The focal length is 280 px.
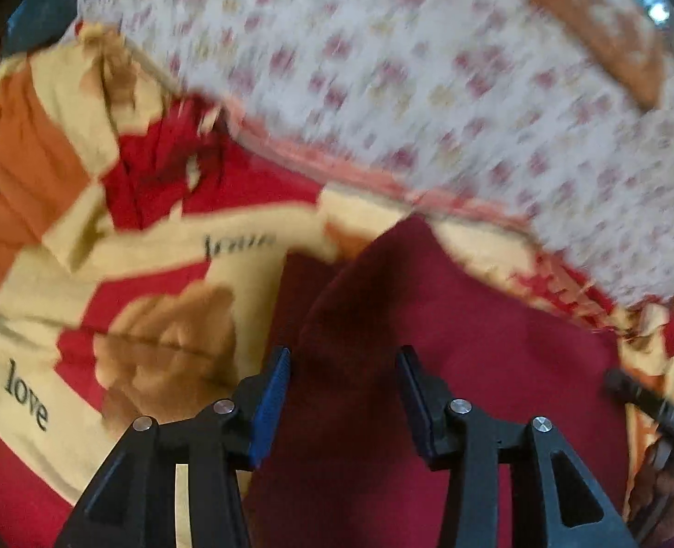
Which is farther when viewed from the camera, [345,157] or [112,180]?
[345,157]

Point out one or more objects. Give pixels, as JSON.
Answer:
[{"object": "orange cushion", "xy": [611, 38]}, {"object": "dark red garment", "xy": [437, 320]}]

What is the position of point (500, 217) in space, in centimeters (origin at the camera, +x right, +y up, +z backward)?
(18.6, 6.5, -28.2)

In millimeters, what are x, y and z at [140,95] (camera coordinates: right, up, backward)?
(-196, 178, -189)

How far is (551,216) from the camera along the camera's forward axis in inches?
10.92

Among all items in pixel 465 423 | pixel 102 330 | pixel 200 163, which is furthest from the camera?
pixel 200 163

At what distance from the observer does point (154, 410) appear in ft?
0.39

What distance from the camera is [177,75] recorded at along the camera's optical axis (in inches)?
8.60

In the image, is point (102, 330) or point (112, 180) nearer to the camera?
point (102, 330)

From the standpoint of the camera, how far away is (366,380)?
0.12 metres

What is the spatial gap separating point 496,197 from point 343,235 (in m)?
0.19

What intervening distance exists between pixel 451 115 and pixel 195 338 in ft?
0.97

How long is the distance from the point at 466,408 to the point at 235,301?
14.1cm

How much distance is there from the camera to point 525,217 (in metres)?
0.28

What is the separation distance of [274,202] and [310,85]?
0.418ft

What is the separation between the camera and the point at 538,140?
239mm

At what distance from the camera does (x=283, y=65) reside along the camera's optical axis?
0.22 metres

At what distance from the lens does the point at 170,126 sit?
0.673ft
